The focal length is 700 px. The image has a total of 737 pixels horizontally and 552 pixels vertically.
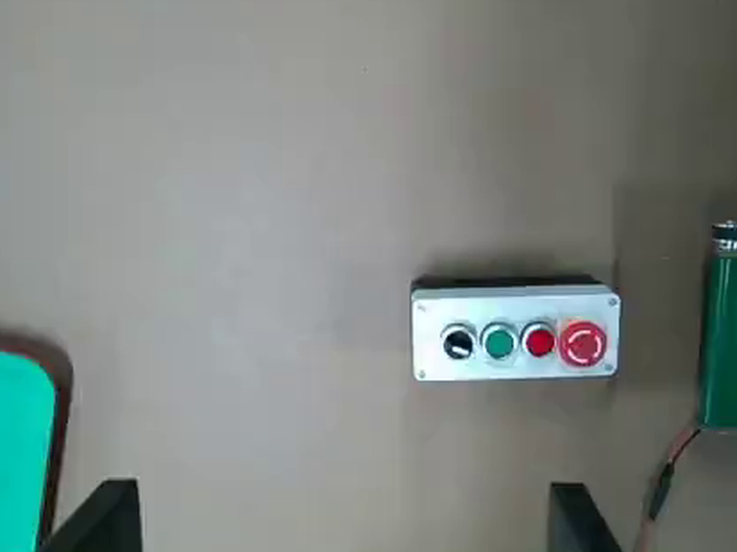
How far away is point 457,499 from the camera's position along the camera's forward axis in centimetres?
68.1

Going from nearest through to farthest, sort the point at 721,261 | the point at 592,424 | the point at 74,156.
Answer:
the point at 721,261 → the point at 74,156 → the point at 592,424

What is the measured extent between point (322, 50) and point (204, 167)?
0.473ft

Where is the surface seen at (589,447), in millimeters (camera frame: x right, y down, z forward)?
(213, 166, 665)

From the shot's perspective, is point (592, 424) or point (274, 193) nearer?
point (274, 193)

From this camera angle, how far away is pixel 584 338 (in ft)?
1.81

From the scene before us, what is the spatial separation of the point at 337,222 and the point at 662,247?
29.4 cm

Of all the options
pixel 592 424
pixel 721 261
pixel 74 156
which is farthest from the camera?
pixel 592 424

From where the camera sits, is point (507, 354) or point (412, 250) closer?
point (507, 354)

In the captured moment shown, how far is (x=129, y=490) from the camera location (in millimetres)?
143

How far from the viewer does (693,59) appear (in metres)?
0.58

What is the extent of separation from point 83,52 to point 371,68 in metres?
0.25

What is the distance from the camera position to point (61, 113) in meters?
0.60

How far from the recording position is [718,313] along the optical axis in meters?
0.57

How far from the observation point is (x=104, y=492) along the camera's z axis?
13.2 centimetres

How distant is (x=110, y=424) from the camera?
67.2 centimetres

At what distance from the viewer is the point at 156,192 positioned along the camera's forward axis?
2.030ft

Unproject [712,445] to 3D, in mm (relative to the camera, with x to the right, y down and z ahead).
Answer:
(334, 165, 662)

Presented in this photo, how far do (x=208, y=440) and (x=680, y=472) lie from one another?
1.510 feet

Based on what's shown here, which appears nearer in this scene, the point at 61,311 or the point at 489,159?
the point at 489,159

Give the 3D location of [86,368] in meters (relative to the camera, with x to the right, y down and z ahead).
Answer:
(-0.265, 0.088, 0.659)

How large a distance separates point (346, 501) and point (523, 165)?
0.36 m

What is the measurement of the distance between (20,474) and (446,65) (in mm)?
556
